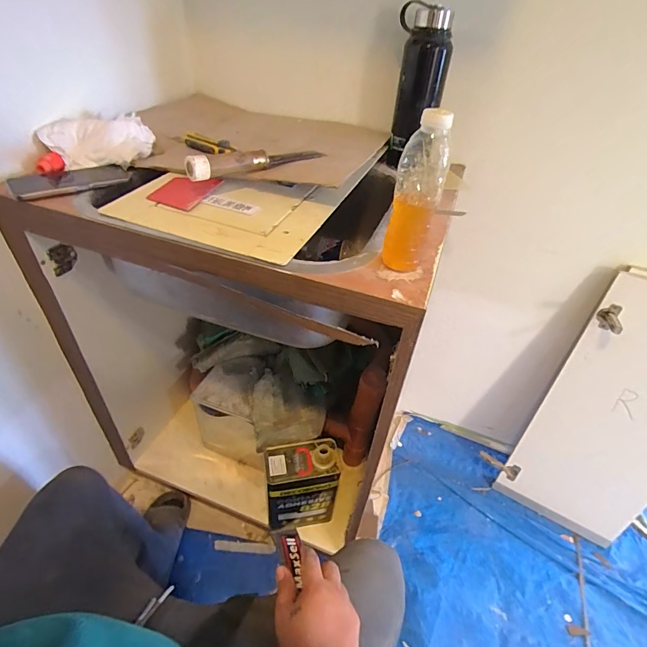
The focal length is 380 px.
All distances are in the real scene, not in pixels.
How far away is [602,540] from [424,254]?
1.103 metres

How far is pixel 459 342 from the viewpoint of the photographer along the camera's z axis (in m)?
1.060

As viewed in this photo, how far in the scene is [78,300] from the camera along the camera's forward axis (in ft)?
2.405

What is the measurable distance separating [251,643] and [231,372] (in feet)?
2.152

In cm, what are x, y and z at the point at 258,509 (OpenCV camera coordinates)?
(-17.3, 49.3, 101.3)

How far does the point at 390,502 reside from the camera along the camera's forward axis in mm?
1130

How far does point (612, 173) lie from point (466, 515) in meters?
0.961

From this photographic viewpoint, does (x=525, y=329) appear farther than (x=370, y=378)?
Yes

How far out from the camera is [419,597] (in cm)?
93.5

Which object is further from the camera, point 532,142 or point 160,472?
point 160,472

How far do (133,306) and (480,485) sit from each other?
3.685ft

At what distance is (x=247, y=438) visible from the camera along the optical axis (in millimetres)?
1174

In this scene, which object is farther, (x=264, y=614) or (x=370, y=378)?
(x=370, y=378)

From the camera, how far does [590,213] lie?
85.7 centimetres

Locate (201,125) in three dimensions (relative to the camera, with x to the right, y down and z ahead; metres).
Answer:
(-0.273, -0.443, 0.857)

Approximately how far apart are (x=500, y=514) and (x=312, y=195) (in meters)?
1.077

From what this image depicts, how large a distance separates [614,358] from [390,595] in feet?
2.448

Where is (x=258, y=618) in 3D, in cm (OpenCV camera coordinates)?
(-7.8, 35.8, 46.3)

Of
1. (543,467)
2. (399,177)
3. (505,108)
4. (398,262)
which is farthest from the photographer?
(543,467)

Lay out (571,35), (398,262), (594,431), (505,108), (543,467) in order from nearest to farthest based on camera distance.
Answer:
1. (398,262)
2. (571,35)
3. (505,108)
4. (594,431)
5. (543,467)

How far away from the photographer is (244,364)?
102.5 centimetres

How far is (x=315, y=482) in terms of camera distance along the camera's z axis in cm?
82.9

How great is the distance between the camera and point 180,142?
2.460 ft
